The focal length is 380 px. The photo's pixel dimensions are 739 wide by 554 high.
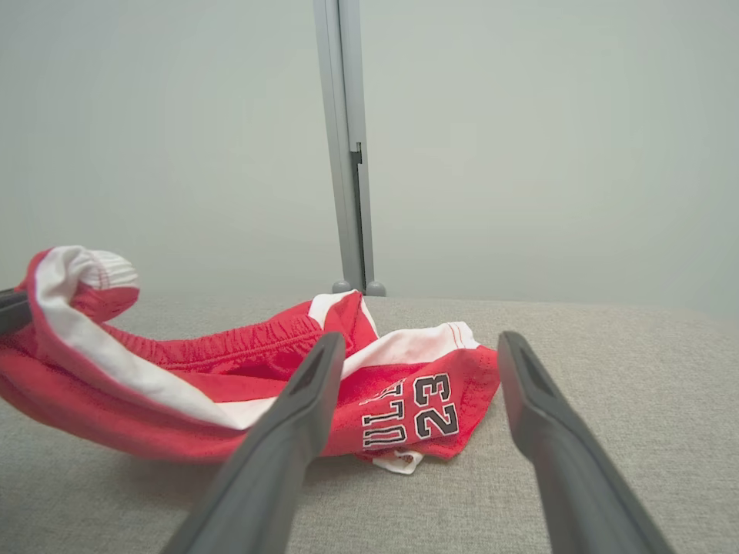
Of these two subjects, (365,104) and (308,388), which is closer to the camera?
(308,388)

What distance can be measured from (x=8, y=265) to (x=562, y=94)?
1172 mm

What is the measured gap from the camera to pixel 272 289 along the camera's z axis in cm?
82.3

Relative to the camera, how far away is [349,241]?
76.4 cm

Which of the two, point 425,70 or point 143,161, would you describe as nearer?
point 425,70

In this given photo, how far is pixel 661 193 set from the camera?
606mm

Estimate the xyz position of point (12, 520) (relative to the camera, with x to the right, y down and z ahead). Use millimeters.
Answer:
(-184, 125, 198)

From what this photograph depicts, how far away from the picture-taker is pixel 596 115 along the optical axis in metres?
0.59

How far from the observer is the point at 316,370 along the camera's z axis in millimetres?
93

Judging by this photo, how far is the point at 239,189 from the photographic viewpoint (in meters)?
0.76

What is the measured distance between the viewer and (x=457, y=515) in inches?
6.91

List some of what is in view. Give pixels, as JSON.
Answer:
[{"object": "garment", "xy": [229, 385]}]

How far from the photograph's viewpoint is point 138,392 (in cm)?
16.4

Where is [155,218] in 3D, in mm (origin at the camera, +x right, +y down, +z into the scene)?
(-417, -112, 808)

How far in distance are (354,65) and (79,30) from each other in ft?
1.51

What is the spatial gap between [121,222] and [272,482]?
0.91 m

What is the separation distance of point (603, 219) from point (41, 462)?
0.77 m

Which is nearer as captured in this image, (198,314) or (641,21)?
(198,314)
